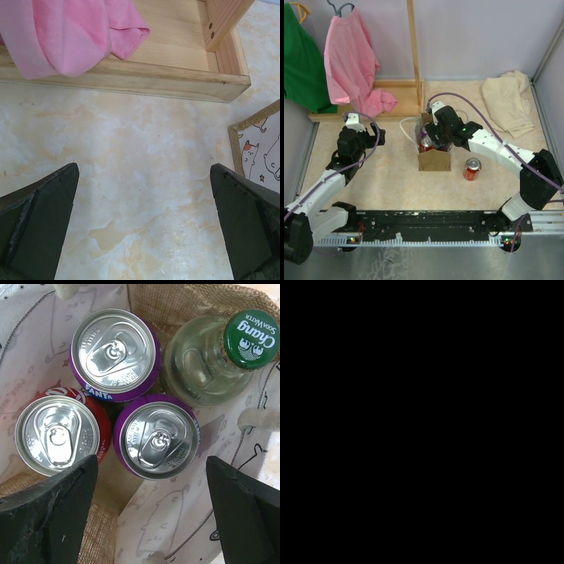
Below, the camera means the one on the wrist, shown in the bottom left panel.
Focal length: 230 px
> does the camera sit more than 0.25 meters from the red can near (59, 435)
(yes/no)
No
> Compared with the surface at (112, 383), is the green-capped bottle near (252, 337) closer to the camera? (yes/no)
Yes
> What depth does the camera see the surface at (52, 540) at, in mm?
85 millimeters
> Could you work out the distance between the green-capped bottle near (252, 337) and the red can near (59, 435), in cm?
12.4 centimeters
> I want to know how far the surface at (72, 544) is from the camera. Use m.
0.105 meters
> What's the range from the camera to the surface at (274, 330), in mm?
95 millimeters
